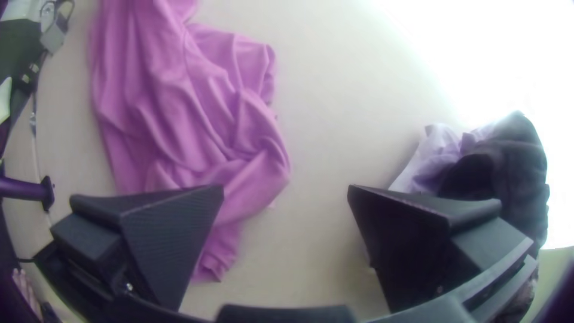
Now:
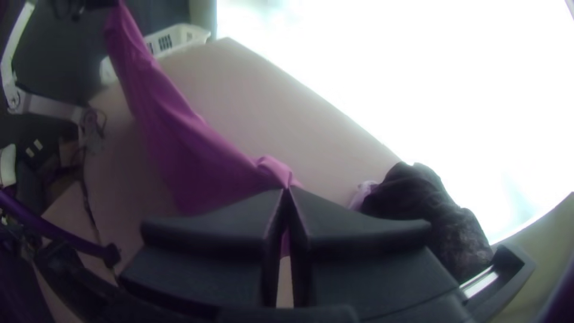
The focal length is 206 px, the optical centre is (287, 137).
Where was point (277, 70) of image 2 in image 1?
out of view
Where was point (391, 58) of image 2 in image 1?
out of view
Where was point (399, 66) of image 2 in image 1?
out of view
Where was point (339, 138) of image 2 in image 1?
[401, 46]
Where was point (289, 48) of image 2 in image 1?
out of view
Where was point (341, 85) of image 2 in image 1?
out of view
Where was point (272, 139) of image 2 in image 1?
[298, 18]
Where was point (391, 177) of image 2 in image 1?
[511, 134]
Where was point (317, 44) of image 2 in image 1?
out of view
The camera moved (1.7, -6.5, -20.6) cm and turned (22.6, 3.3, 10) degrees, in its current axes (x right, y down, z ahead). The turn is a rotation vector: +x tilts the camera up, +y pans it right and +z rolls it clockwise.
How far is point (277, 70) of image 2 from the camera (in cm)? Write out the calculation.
In image 1: out of view, so can't triangulate
Estimated depth ≈ 71.3 cm
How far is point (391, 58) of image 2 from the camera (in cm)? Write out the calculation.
In image 1: out of view, so can't triangulate
Estimated depth ≈ 54.5 cm
